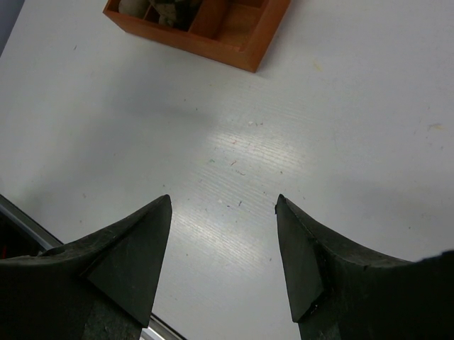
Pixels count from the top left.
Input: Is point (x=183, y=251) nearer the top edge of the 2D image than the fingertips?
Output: no
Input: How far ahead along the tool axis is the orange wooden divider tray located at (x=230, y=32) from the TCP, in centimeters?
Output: 31.5 cm
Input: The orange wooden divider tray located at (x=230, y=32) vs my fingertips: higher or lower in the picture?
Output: higher
